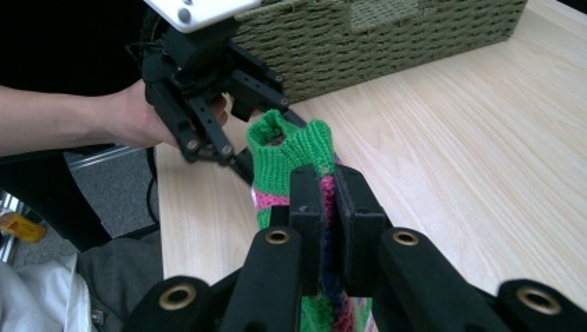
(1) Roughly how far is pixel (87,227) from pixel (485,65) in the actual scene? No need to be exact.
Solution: roughly 67 centimeters
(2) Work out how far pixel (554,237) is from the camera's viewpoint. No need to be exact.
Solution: 24 centimeters.
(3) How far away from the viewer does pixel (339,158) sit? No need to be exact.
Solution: Pixel (339,158) sits about 32 centimeters away.
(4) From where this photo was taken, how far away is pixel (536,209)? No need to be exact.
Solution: Estimated at 26 centimeters.
